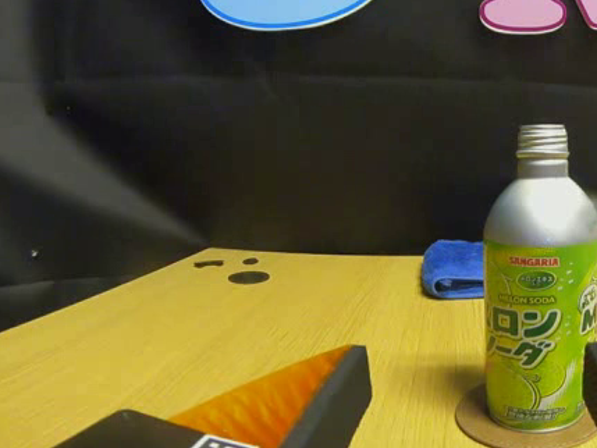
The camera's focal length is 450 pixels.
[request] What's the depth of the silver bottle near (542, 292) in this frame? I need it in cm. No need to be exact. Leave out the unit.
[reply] 18
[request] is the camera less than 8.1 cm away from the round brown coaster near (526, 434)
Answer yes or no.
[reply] No.
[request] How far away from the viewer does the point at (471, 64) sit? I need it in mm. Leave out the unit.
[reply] 490
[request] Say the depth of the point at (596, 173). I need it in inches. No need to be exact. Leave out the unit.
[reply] 20
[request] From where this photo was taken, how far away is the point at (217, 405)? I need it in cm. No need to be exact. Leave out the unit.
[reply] 12
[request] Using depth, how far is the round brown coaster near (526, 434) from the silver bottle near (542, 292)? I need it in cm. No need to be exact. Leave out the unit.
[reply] 10
